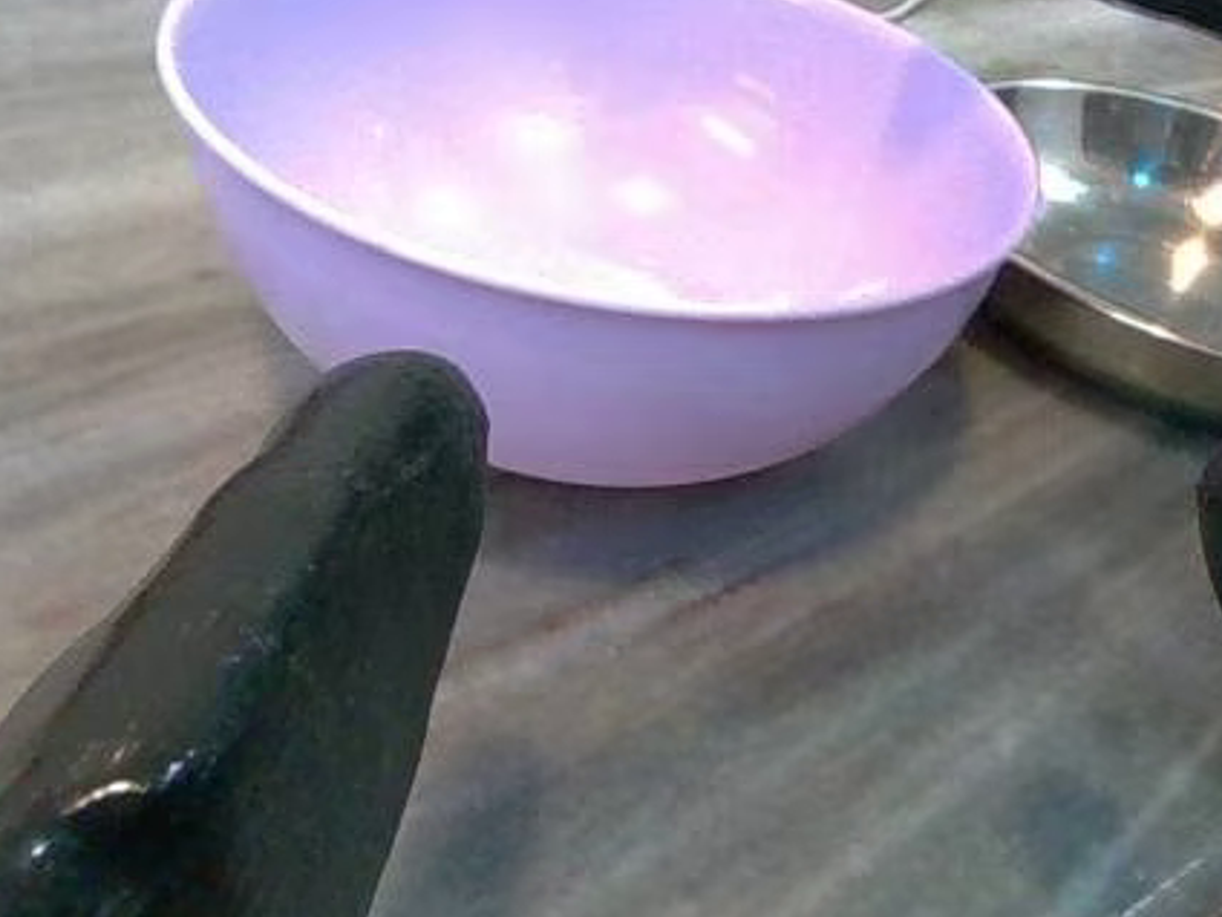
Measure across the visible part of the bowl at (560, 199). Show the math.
Actual size: about 12.6 cm
Opposite edges: (163, 85), (969, 316)
Apparent size = sqrt((969 - 163)^2 + (316 - 85)^2) = 838 px
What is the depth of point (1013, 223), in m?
0.196
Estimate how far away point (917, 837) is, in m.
0.169
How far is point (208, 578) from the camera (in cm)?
6.5
